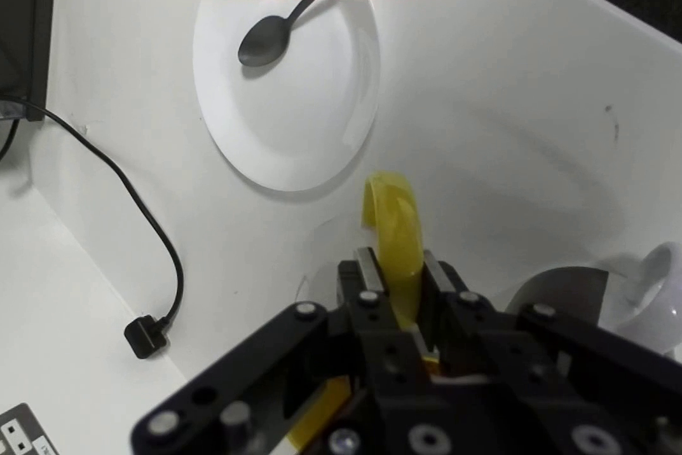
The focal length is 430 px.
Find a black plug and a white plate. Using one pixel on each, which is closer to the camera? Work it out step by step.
Black plug: pixel (145, 338), depth ≈ 54.6 cm
White plate: pixel (290, 110), depth ≈ 35.4 cm
Comparison: 35.4 < 54.6
Closer: white plate
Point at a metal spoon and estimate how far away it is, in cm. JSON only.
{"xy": [264, 43], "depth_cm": 33.7}
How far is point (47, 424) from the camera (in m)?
0.485
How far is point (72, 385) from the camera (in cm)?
52.3
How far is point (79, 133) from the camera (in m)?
0.569
